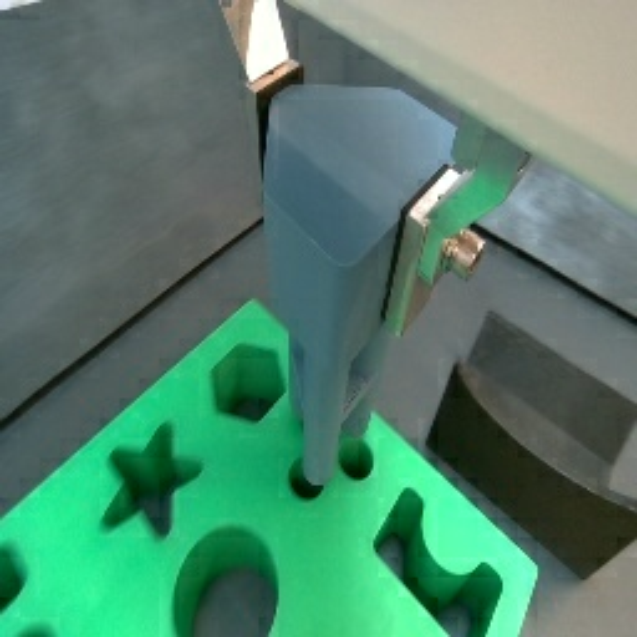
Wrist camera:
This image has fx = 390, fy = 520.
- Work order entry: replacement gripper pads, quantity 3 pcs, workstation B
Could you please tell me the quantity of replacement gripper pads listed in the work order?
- 3 pcs
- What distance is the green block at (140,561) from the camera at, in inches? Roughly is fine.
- 8 in.
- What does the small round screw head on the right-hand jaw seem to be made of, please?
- Shiny metal
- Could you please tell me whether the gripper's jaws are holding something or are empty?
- Holding something
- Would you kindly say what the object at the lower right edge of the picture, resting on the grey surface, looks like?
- It is a dark grey block with a curved, scooped-out side.
